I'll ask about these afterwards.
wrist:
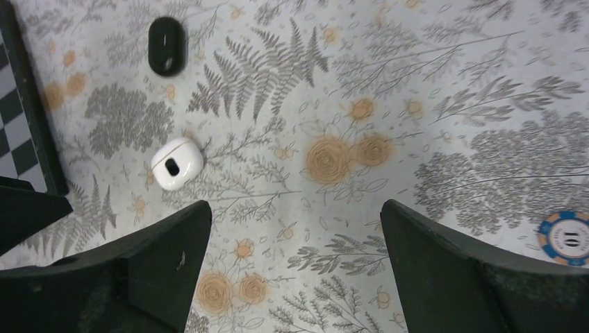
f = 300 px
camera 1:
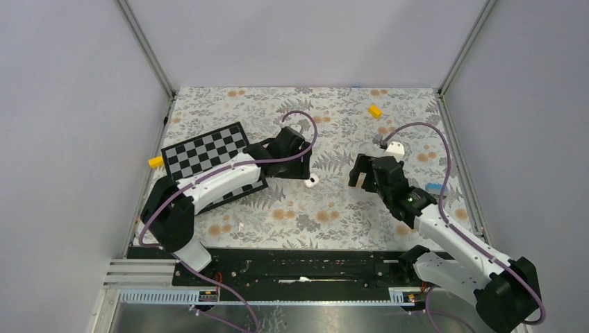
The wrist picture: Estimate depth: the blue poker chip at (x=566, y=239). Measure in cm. 22.3
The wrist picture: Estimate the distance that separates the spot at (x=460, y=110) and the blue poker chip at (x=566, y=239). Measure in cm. 12.5
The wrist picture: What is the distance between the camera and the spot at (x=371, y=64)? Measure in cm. 27.6
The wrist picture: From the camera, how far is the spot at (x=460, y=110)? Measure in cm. 25.2
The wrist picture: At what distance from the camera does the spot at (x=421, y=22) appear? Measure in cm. 26.7
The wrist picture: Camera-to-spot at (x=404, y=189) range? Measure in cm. 25.9
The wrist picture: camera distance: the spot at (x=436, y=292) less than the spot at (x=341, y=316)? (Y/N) Y
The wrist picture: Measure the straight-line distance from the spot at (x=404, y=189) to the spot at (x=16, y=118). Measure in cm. 45.7
